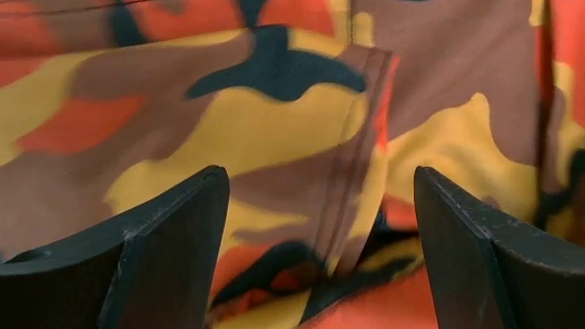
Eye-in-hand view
**How far is the cloth near [495, 43] in front of your fingers, counting only the direction they point?
A. 27.1 centimetres B. 13.2 centimetres C. 6.5 centimetres D. 3.1 centimetres**
C

**What's the horizontal offset of the cloth near [495, 43] from the tool tip in this view?
A. 7.5 centimetres to the right B. 7.5 centimetres to the left**
A

